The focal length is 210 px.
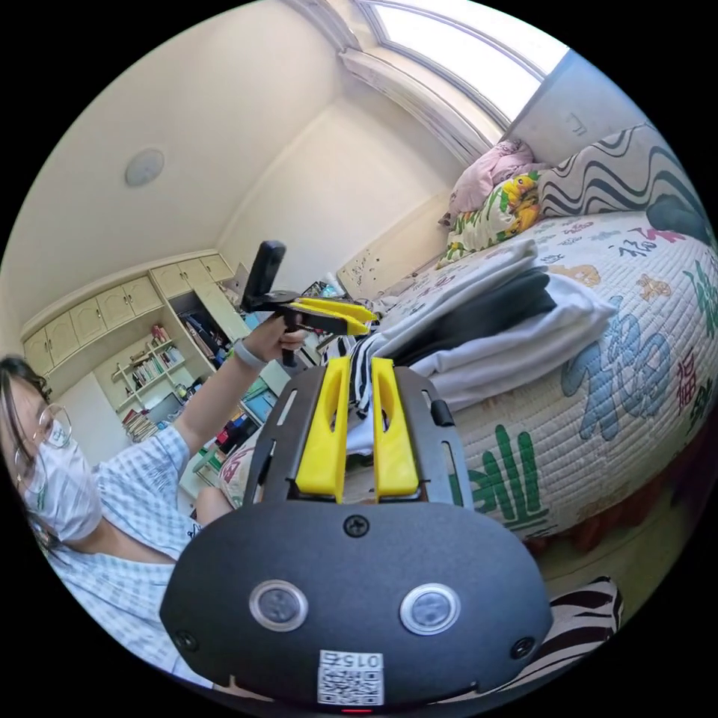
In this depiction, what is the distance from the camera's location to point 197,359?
198.3cm

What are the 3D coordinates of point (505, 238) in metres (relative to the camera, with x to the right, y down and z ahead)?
(0.655, -0.555, 0.707)

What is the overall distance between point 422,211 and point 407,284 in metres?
0.917

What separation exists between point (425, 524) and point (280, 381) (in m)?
2.772

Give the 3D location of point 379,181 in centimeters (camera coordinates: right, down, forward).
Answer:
(20.5, -184.3, 166.2)

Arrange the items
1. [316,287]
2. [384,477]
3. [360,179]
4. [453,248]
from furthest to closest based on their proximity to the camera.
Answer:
[316,287] → [360,179] → [453,248] → [384,477]

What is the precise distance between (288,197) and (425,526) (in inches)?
113.51

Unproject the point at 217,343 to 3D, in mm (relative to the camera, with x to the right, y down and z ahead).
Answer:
(-1754, -244, 2248)

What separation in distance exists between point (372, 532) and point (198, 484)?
7.521 feet

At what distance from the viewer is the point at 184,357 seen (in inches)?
81.45

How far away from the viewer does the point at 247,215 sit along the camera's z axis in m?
2.163

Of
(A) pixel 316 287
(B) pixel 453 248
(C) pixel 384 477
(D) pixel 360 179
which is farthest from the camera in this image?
(A) pixel 316 287

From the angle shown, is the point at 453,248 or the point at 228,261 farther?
the point at 228,261

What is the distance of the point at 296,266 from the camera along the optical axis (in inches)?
93.08

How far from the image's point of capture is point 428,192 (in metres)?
1.593

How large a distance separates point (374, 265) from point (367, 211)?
59.6 centimetres

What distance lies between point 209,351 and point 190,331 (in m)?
0.352

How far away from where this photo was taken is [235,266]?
8.501ft

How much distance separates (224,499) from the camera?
0.490 m

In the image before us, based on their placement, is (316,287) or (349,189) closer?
(349,189)

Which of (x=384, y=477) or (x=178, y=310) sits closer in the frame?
(x=384, y=477)

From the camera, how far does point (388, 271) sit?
204.3cm

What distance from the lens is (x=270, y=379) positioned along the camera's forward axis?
2.516m
